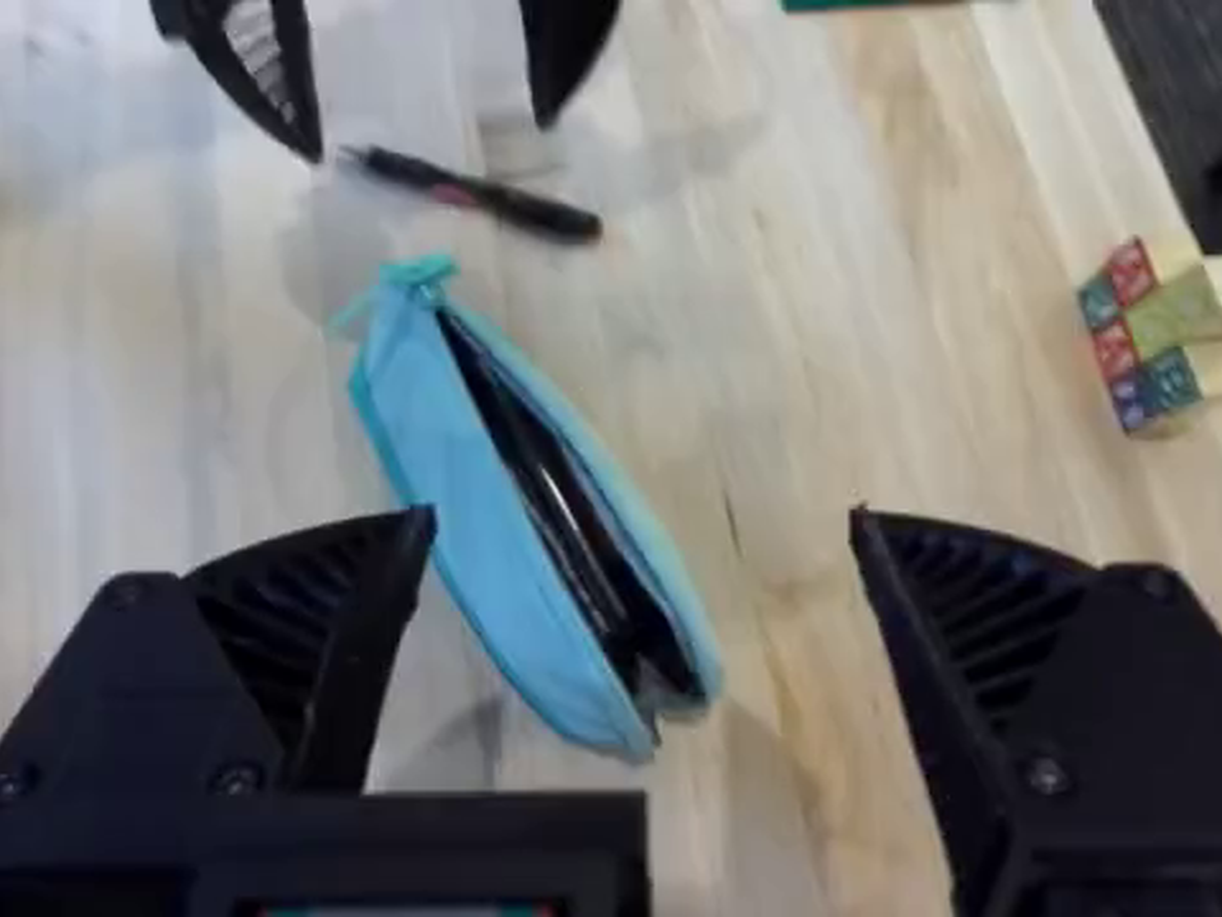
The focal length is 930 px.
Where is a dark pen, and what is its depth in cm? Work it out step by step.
Position in the image: (530, 212)
Edge pixels: (350, 156), (598, 233)
Size in pixels = sqrt((598 - 350)^2 + (233 - 156)^2) = 260 px
Physical size ≈ 13.9 cm
Depth = focal length * physical size / size in pixels = 930 * 13.9 / 260 = 49.7 cm
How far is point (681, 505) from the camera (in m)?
0.460
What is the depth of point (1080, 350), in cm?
52.1
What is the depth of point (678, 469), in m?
0.465
